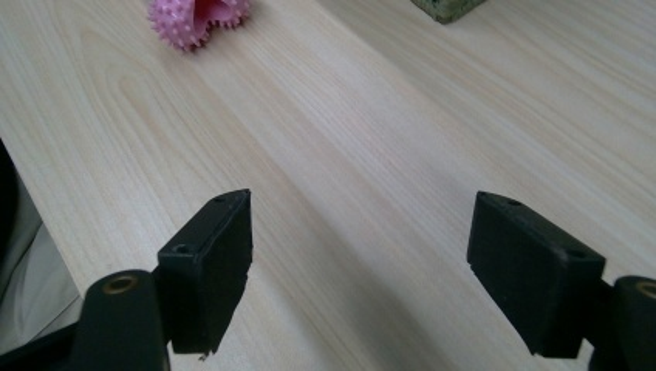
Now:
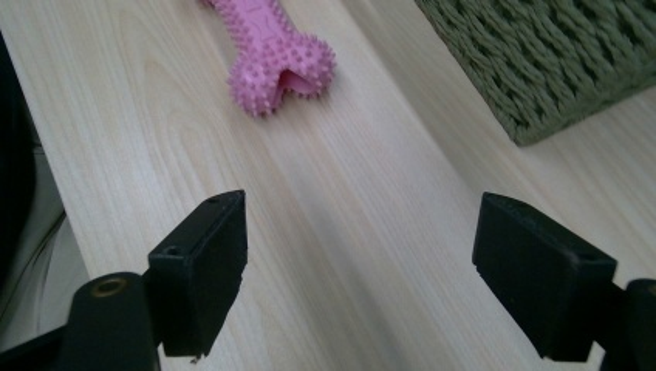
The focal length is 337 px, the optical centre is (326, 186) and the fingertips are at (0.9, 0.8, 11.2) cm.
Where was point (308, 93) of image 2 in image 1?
[231, 20]
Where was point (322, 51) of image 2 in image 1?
out of view
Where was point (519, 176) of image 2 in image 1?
[457, 55]
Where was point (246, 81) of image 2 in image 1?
[162, 8]
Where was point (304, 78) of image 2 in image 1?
[223, 2]
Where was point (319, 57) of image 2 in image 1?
out of view
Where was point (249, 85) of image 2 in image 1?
[165, 11]
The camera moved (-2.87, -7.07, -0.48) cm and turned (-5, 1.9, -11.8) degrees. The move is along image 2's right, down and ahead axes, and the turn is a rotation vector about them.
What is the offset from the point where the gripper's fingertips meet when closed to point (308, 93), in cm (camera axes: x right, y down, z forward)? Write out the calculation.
Match in image 1: (231, 20)
Lens distortion: small
With the camera's turn undone = (231, 20) rotated by (5, -1.9, 11.8) degrees = (255, -38)
Parallax in y = -38 − 93 = -131 px
Pixels from centre = -38 − 186 = -224 px
Depth = (focal length × move down − pixels from centre × move ahead) / parallax = (337 × (-7.07) − (-224) × (-0.48)) / (-131) = (-2382.59 − 107.52) / (-131) = -2490.11 / (-131) = 19.0 cm
Right of the camera = (x − centre x) × depth / focal length = (308 − 326) × 19.0 / 337 = -1.0 cm
Down from the camera = (y − centre y) × depth / focal length = (93 − 186) × 19.0 / 337 = -5.2 cm
Offset = (right, down, depth) − fingertips = (-1.0, -5.2, 19.0) − (0.9, 0.8, 11.2) = (-1.9, -6.0, 7.8) cm
Between the fingers? no
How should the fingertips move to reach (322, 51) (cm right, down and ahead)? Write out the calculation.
Match in image 1: out of view, so can't triangulate
Depth ≈ 17.3 cm
Right of the camera = (x − centre x) × depth / focal length = (322 − 326) × 17.3 / 337 = -0.2 cm
Down from the camera = (y − centre y) × depth / focal length = (51 − 186) × 17.3 / 337 = -6.9 cm
Offset = (right, down, depth) − fingertips = (-0.2, -6.9, 17.3) − (0.9, 0.8, 11.2) = (-1.1, -7.7, 6.1) cm
Between the fingers? no
